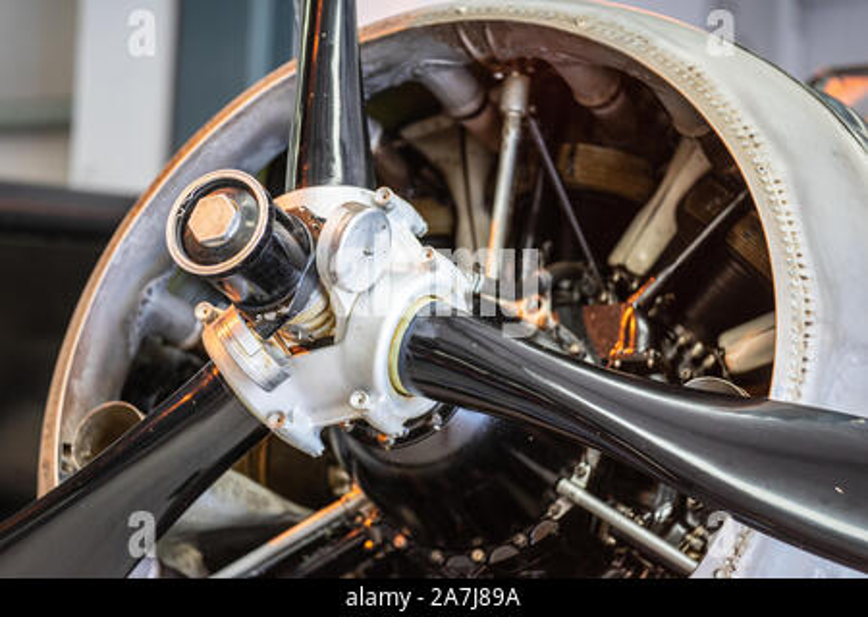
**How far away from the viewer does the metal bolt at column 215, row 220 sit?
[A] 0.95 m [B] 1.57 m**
B

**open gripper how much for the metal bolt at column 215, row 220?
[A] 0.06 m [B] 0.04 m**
A

